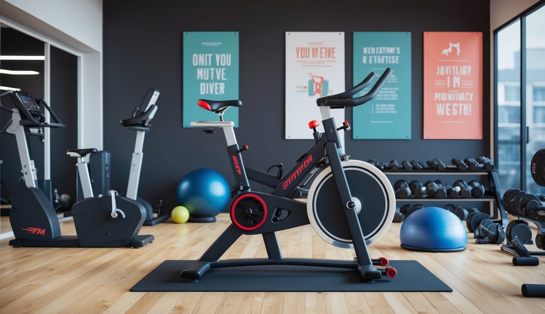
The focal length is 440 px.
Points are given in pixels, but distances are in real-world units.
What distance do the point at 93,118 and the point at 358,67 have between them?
341 centimetres

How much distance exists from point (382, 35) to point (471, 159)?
1.86 meters

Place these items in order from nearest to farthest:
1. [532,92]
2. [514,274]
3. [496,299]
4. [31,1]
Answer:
[496,299] → [514,274] → [31,1] → [532,92]

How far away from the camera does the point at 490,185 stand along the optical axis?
4809 millimetres

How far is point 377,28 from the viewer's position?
5.51 metres

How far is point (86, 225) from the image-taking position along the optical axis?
3455mm

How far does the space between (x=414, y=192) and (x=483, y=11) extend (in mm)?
2574

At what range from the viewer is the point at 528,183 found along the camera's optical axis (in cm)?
474

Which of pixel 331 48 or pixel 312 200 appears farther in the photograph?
pixel 331 48

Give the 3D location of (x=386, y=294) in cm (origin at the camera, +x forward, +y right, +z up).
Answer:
(221, 58, -70)

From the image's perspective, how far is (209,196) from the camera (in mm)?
4832

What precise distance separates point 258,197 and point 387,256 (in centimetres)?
123

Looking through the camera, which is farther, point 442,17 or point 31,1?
point 442,17

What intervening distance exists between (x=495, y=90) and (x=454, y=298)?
3978mm

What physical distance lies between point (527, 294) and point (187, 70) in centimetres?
448

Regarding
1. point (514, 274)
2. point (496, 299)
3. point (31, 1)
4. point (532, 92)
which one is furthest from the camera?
point (532, 92)

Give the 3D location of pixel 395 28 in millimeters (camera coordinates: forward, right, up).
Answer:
(5504, 1558, 1623)

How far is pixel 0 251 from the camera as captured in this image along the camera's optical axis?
336 centimetres

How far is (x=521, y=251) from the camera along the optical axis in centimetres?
300

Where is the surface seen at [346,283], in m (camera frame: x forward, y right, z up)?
(2.39, 0.41, -0.69)

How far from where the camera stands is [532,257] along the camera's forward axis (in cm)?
289

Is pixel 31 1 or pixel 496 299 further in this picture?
pixel 31 1

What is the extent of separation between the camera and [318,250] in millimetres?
3443
